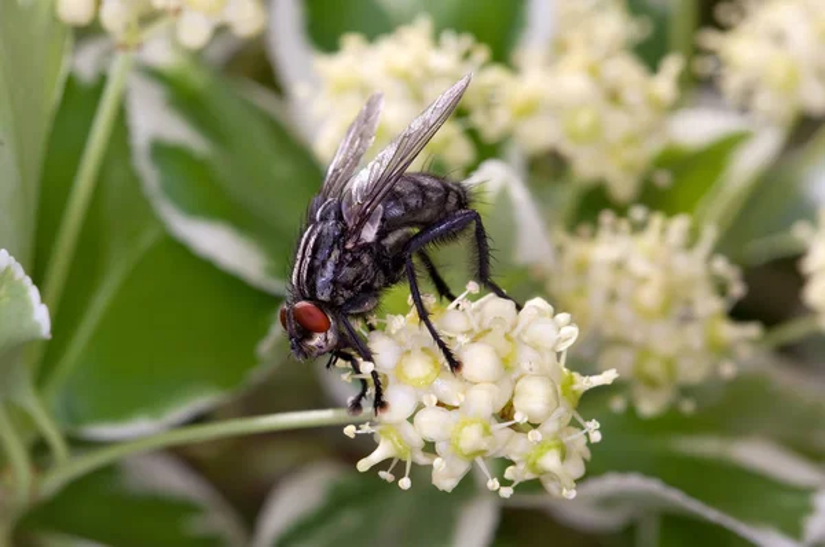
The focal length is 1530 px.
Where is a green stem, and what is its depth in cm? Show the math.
Location: (189, 439)
Endpoints: (43, 480), (362, 419)
Size in the image = √((362 − 43)² + (480 − 419)²) = 325 px
True size ≈ 1.3 cm
Depth = focal length × true size / size in the image = 1530 × 1.3 / 325 = 6.1 cm
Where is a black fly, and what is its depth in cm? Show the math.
Location: (374, 239)
Endpoints: (327, 366), (468, 74)
Size in the image = √((468 − 327)² + (366 − 74)²) = 324 px
True size ≈ 1.3 cm
Depth = focal length × true size / size in the image = 1530 × 1.3 / 324 = 6.1 cm
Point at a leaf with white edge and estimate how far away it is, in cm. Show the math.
Location: (139, 304)
Endpoints: (68, 84), (180, 419)
Size in the image = √((180 − 68)² + (419 − 84)²) = 353 px
True size ≈ 1.8 cm
Depth = focal length × true size / size in the image = 1530 × 1.8 / 353 = 7.8 cm
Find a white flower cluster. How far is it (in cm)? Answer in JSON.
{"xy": [481, 396], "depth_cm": 5.6}
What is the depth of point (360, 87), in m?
0.073
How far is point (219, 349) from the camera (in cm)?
7.5
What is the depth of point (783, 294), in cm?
9.8
